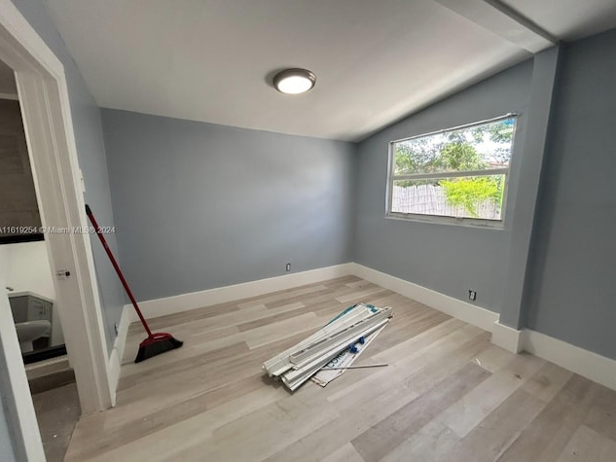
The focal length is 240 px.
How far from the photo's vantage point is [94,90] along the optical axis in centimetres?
198

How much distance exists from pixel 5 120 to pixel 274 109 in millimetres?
2188

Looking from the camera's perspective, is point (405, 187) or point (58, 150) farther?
point (405, 187)

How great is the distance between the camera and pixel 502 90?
2.23 meters

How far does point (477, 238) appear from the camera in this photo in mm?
2495

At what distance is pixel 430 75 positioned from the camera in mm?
2201

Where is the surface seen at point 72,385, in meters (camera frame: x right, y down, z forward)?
(-1.71, 1.12, 1.73)

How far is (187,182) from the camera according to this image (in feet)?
8.77

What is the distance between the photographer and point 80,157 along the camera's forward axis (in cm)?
153

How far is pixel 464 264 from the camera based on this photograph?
261 centimetres

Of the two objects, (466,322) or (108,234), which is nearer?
(108,234)

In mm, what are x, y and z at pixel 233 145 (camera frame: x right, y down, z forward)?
(-893, -1020, 2864)

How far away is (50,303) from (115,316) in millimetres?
649

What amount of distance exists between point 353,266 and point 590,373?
2.69 metres

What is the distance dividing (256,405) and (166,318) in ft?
5.30

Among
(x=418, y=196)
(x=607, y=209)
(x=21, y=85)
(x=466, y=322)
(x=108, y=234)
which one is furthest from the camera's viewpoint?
(x=418, y=196)

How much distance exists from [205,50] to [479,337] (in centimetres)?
334

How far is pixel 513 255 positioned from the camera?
2.10 metres

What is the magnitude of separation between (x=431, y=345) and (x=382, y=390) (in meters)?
0.79

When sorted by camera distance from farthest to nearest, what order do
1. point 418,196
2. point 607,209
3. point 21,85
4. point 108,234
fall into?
point 418,196 → point 108,234 → point 607,209 → point 21,85

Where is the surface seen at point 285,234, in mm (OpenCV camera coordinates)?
(-316, 56, 3391)

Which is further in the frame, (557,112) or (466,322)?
(466,322)

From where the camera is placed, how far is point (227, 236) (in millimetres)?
2980
